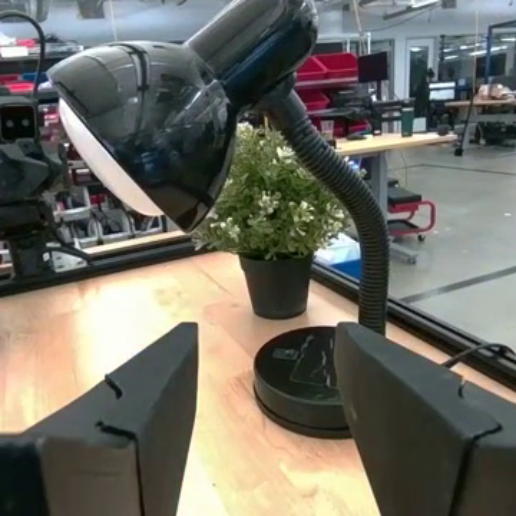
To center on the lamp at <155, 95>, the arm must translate left.
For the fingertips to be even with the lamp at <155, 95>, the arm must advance 177 millimetres.
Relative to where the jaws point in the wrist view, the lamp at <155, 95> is 51 millimetres up.
